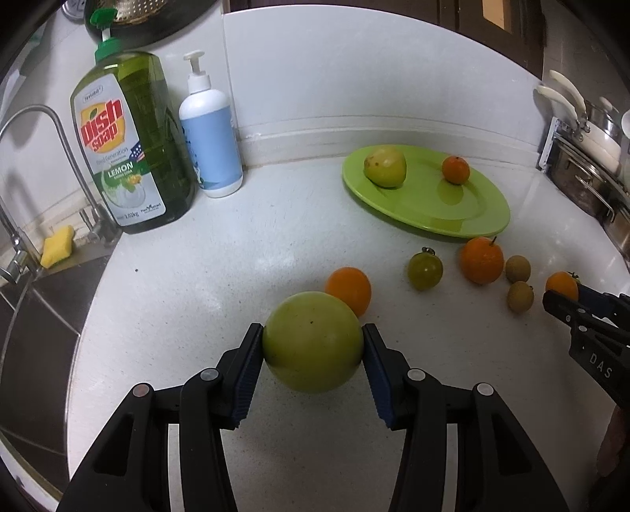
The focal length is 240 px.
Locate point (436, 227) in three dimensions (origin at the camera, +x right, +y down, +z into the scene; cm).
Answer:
(11.3, -3.6, 19.8)

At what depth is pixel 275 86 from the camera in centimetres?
26.3

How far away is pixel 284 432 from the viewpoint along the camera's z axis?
0.375 ft

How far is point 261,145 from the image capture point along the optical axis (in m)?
0.314

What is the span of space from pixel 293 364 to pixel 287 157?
320mm

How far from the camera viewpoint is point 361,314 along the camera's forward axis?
0.151 metres

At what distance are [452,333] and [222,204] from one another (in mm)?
274

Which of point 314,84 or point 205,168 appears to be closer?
point 205,168

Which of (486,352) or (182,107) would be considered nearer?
(486,352)

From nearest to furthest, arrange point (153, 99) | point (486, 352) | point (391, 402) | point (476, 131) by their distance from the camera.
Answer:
point (391, 402), point (486, 352), point (153, 99), point (476, 131)

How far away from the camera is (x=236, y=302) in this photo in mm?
177

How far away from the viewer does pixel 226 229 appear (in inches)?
9.41

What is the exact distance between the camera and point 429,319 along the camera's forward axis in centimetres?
15.9

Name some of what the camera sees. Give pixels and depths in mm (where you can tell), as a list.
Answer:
- yellow sponge (58, 245)
- sink (35, 314)
- white pump bottle (210, 130): 214 mm
- big green fruit (312, 340): 90 mm
- green dish soap bottle (126, 149): 169 mm

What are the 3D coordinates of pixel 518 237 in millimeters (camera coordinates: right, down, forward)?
(253, -37, 216)

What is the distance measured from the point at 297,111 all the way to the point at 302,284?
0.866 feet

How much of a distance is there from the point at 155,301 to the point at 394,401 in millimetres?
201

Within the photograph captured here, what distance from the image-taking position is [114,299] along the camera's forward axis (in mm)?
180
